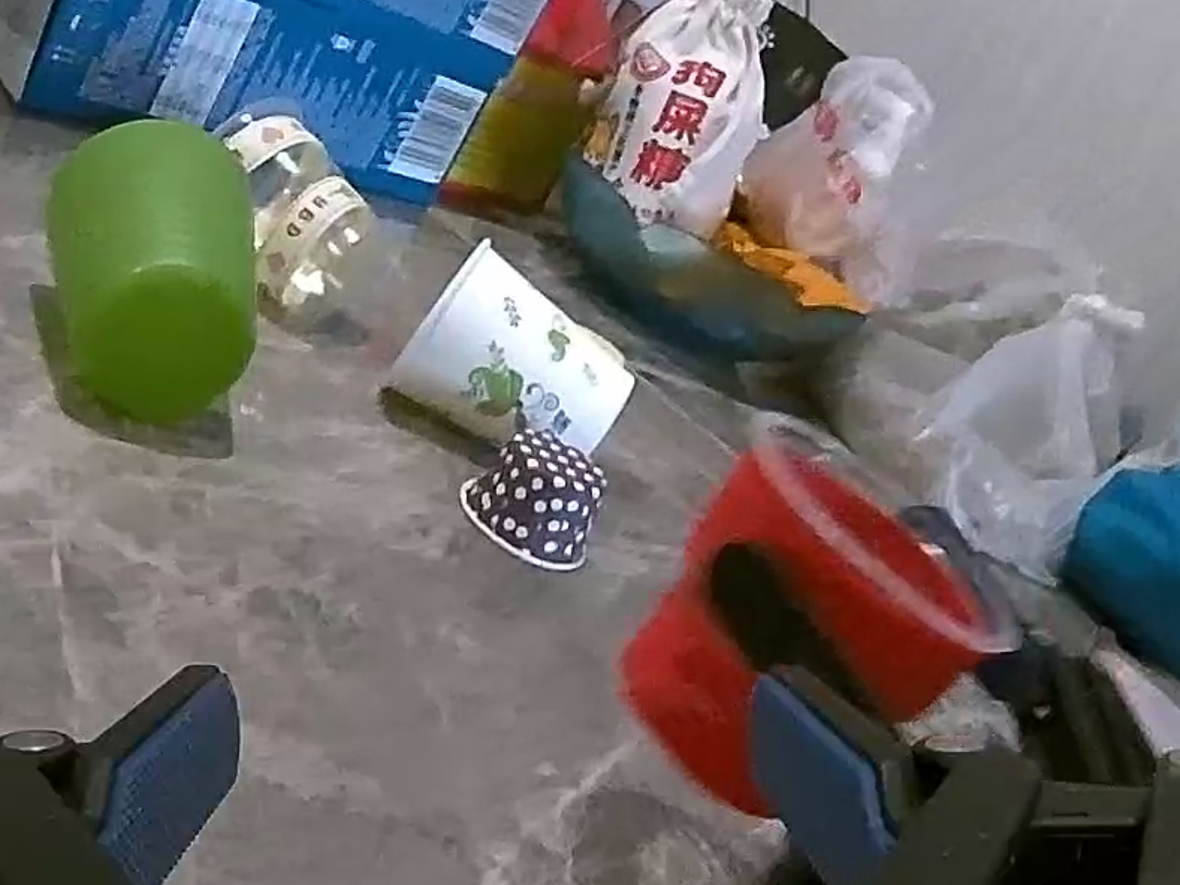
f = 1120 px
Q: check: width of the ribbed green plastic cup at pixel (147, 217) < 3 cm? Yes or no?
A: No
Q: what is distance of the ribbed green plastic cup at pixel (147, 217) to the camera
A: Roughly 31.6 cm
